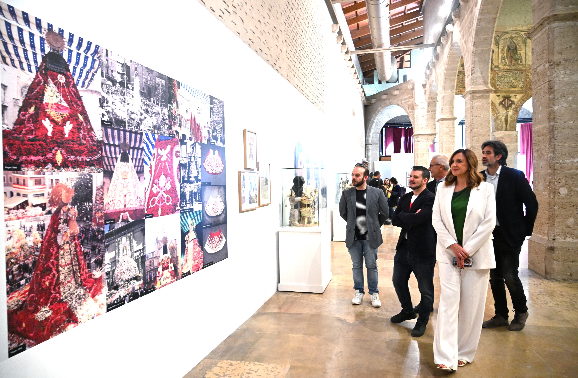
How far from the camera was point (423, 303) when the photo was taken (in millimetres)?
3576

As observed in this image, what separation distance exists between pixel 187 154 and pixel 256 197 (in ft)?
5.02

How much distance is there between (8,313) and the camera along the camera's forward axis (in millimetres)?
1538

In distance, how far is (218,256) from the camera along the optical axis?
334 cm

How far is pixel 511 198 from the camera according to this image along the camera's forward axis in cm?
354

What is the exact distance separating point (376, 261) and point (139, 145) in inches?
160

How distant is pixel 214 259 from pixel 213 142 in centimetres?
100

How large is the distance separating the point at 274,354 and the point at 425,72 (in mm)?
15182

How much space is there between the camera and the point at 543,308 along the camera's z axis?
418cm

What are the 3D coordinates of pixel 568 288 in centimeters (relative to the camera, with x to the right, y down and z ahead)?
(357, 127, 486)

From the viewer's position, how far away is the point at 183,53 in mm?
2865

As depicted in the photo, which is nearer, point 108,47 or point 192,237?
point 108,47

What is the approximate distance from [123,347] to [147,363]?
28cm

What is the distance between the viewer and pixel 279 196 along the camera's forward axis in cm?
523

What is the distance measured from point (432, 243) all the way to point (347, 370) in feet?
4.51

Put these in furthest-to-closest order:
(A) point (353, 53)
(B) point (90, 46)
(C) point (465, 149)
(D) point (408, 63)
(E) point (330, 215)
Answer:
(D) point (408, 63), (A) point (353, 53), (E) point (330, 215), (C) point (465, 149), (B) point (90, 46)

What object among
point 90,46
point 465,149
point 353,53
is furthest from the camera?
point 353,53

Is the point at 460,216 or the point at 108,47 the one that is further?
the point at 460,216

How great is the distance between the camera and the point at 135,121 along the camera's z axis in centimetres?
230

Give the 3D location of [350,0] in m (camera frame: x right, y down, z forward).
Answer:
(1.59, -4.92, 9.91)

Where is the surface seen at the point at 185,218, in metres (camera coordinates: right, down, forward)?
(-0.77, 0.22, 2.81)

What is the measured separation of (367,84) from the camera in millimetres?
22797

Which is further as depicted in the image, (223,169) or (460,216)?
(223,169)
